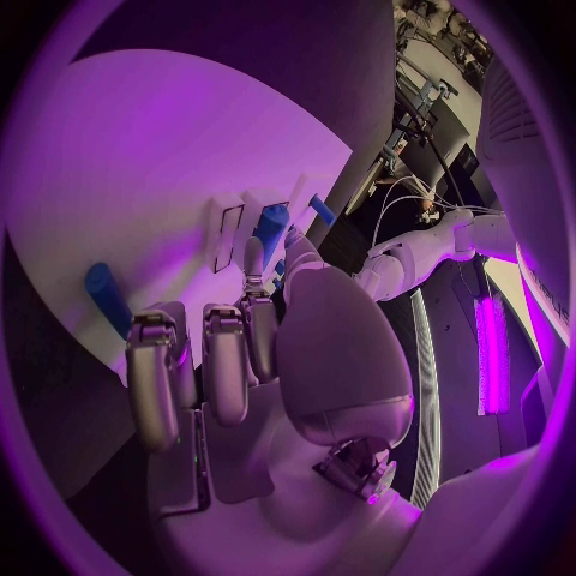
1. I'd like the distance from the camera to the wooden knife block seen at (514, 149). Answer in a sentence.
I can't answer that: there isn't a wooden knife block in the photo.
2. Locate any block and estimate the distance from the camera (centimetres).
(269, 229), 13.1 cm
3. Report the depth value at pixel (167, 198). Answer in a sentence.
It's 6.9 cm away.
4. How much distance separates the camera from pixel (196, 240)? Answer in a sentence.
I'd estimate 10.8 cm.
